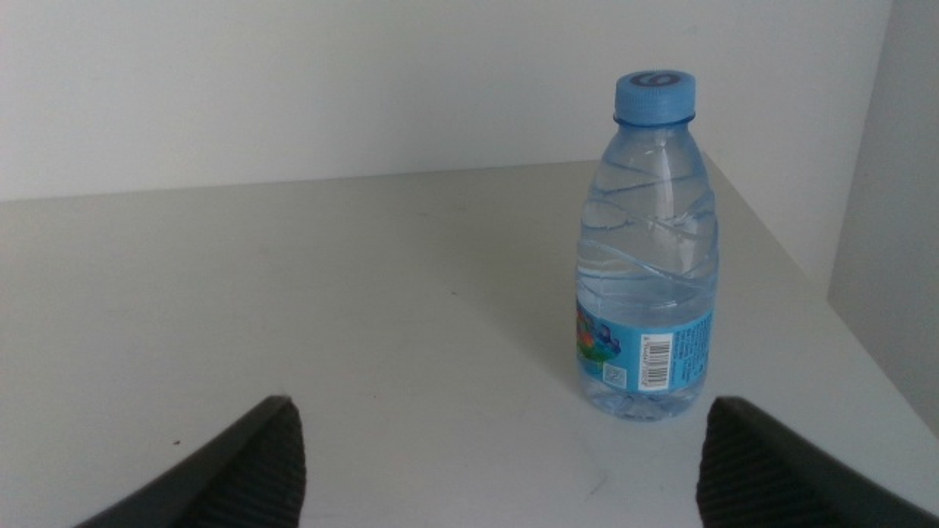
The blue cap has a width of 3.2 cm.
The estimated depth of the blue cap from the camera is 26.4 cm.
